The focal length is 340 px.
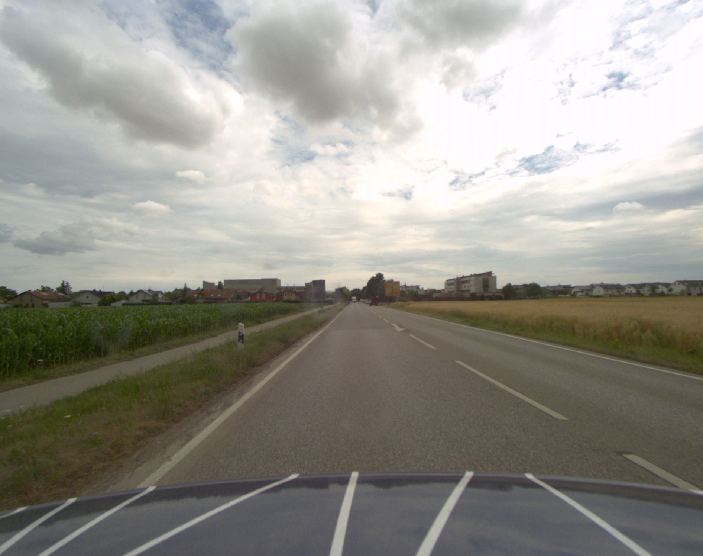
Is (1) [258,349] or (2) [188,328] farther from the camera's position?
(2) [188,328]

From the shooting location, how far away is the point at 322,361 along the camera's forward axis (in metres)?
9.06

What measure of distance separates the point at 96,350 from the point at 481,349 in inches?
545

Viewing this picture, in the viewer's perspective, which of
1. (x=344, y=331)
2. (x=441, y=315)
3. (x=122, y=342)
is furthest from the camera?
(x=441, y=315)

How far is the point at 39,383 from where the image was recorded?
808cm

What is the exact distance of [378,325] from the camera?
2067 centimetres

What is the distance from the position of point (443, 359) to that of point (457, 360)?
0.37 metres

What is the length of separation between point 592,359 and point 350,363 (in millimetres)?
6580

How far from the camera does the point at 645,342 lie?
893 cm

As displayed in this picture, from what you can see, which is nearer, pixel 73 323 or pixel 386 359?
pixel 386 359

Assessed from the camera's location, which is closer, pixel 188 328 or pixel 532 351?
pixel 532 351

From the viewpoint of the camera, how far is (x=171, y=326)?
16.4 m

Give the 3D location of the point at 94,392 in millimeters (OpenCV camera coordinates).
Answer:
(-5303, 2362, 6901)

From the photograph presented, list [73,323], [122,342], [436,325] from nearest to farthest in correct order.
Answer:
[73,323] → [122,342] → [436,325]

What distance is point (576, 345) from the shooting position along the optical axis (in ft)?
34.9

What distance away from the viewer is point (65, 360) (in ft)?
34.0

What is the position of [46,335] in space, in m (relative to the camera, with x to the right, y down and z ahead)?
(-9.42, 1.79, 10.49)

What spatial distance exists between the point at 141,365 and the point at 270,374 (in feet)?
18.0

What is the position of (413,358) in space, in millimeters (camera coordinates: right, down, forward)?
(1712, 2225, 9161)

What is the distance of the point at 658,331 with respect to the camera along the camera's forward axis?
10.3m

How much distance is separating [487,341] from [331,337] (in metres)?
6.36

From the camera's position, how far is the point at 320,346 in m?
12.0

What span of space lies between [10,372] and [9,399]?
8.28 ft
